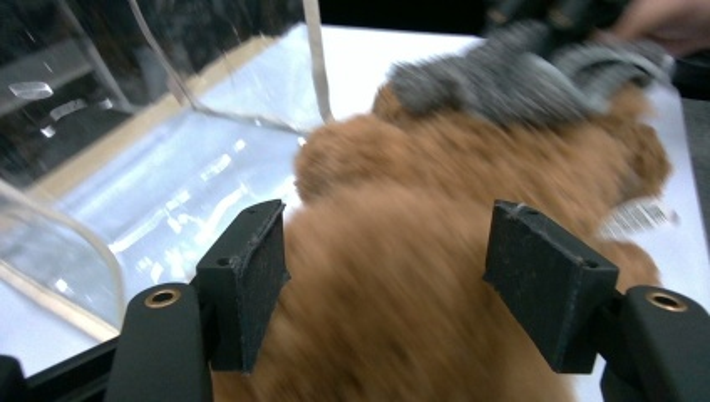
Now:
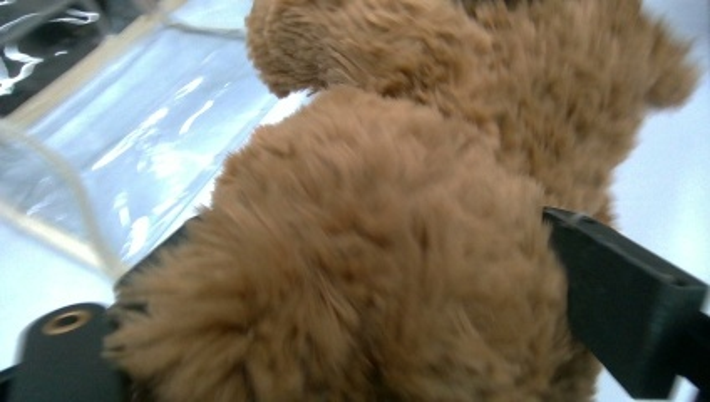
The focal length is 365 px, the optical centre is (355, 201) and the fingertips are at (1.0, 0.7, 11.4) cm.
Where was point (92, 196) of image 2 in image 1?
[123, 267]
